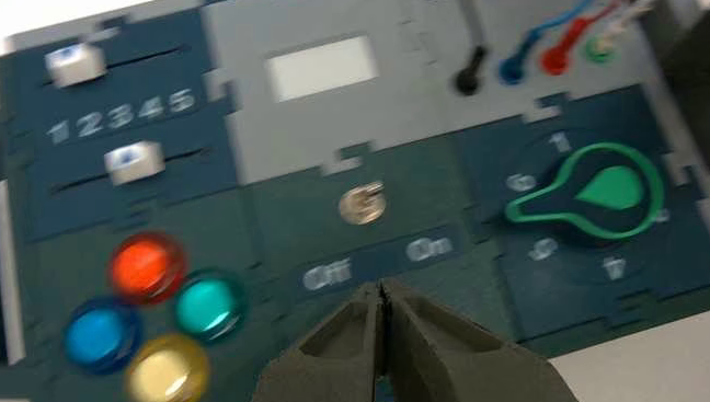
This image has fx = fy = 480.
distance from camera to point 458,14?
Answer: Approx. 24.2cm.
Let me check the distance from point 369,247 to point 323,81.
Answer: Approx. 8.4cm.
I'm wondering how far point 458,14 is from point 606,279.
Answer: Approx. 14.5cm.
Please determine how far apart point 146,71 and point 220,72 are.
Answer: Approx. 3.7cm.
